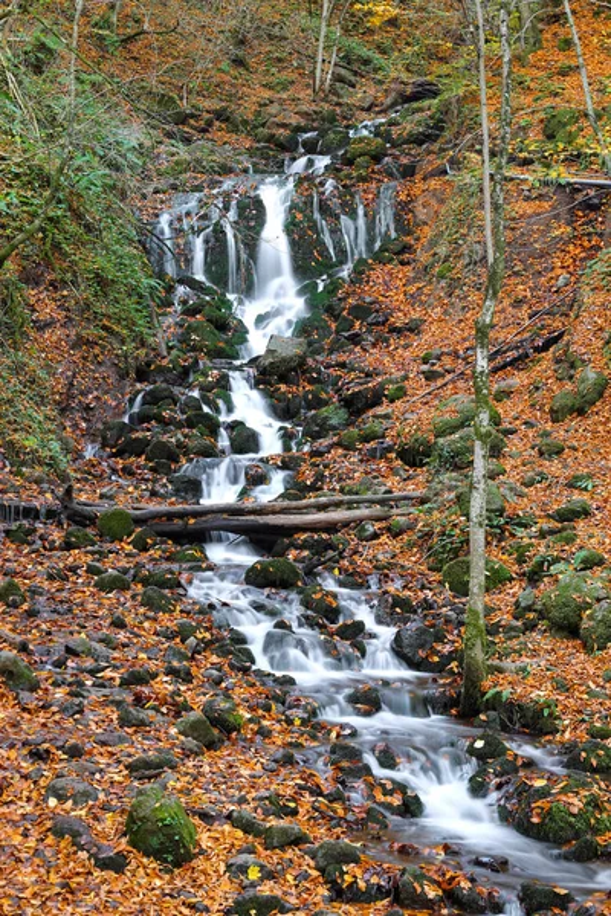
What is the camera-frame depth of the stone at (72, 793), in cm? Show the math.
Opposite edges: (47, 786), (98, 797)
Real span across the line of sight ~ 35.9 cm
Apparent span = sqrt((98 - 47)**2 + (797 - 786)**2) = 52 px
Focal length ~ 830 px
Depth = focal length * real span / apparent span = 830 * 35.9 / 52 = 573.0 cm
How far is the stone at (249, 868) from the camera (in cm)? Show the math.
Opposite edges: (226, 864), (274, 874)
Real span across the line of sight ~ 33.0 cm
Apparent span = sqrt((274 - 226)**2 + (874 - 864)**2) = 49 px
Depth = focal length * real span / apparent span = 830 * 33.0 / 49 = 559.0 cm
